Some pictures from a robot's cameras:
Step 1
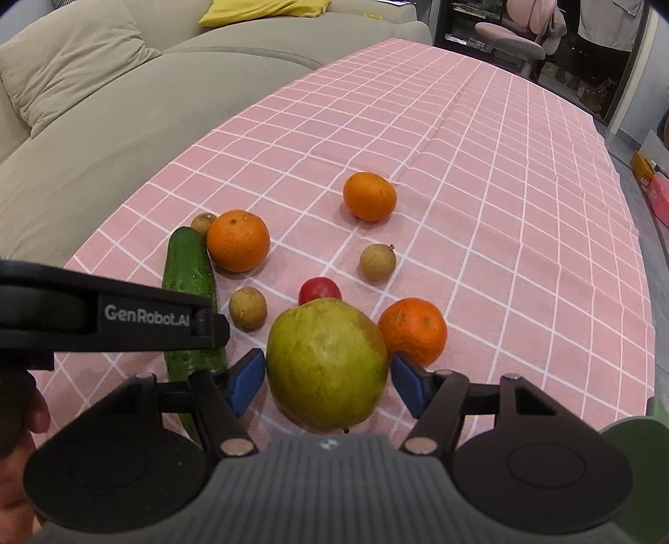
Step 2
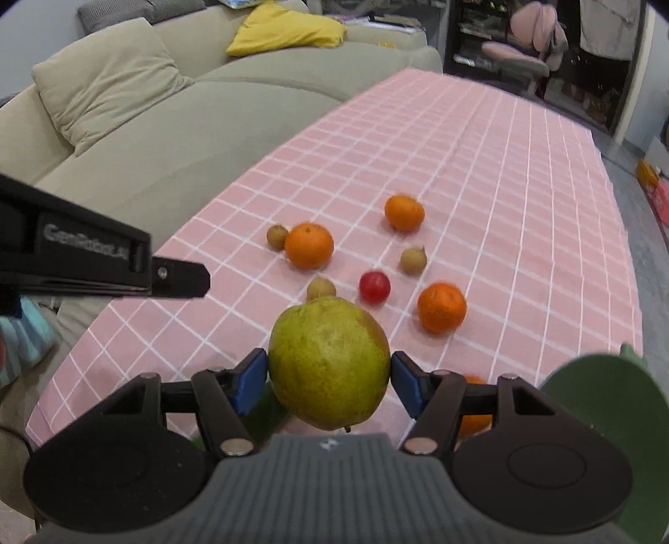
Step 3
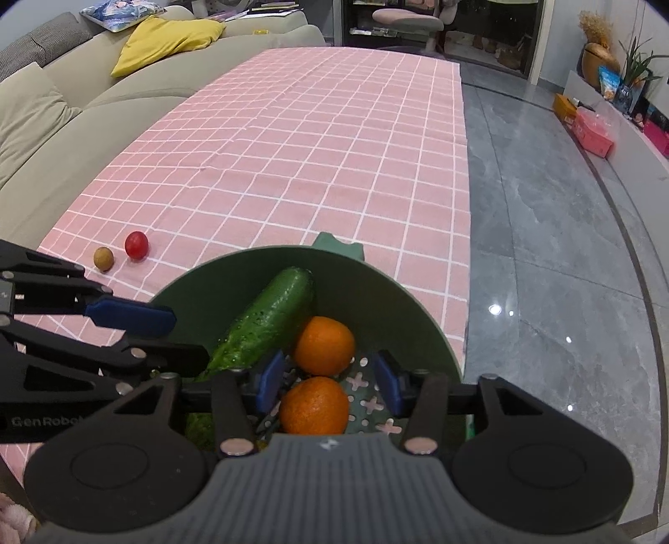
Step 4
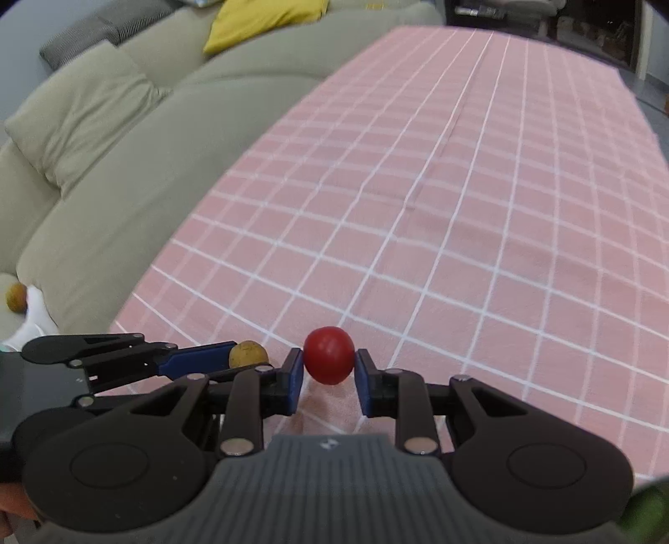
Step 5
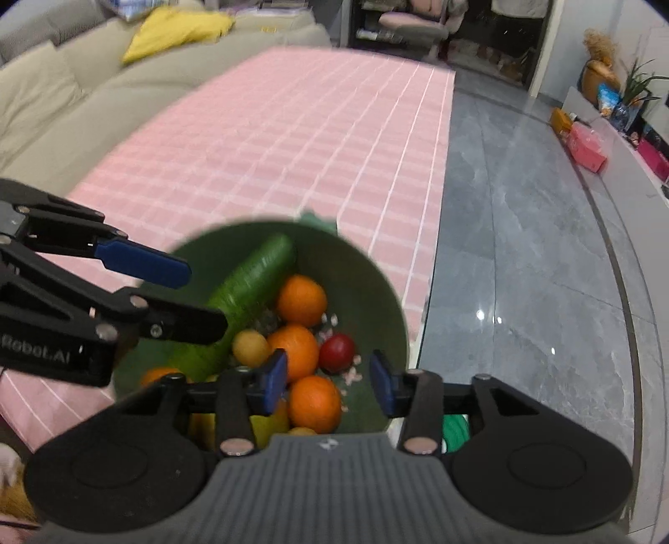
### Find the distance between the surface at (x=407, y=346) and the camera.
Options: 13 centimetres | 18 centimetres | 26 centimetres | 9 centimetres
18 centimetres

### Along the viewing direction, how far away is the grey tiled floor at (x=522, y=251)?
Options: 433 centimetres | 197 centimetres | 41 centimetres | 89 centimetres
89 centimetres

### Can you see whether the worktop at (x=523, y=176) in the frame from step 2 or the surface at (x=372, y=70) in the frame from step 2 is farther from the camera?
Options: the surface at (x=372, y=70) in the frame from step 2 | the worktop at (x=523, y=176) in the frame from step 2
the surface at (x=372, y=70) in the frame from step 2

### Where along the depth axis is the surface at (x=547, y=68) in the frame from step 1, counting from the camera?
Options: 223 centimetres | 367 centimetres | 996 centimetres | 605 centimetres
223 centimetres

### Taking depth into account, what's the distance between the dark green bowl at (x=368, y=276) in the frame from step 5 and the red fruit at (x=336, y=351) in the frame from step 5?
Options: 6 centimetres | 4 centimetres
6 centimetres

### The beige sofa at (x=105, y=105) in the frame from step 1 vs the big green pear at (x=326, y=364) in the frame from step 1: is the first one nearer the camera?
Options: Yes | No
No

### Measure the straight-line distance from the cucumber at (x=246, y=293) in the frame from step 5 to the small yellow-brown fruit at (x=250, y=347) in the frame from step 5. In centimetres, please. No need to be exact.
4 centimetres

